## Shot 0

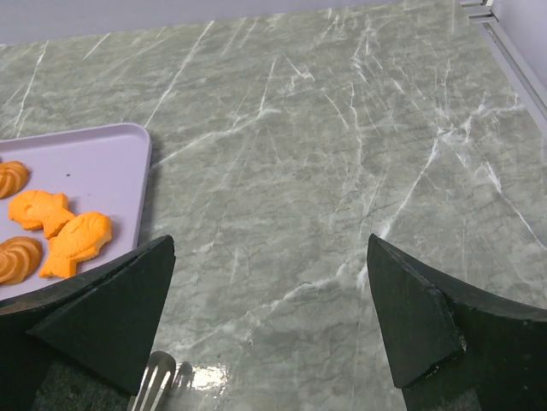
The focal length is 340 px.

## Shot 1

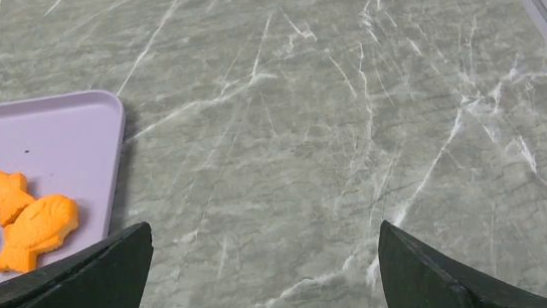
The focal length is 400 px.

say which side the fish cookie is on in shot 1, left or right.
Left.
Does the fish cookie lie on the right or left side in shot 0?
Left.
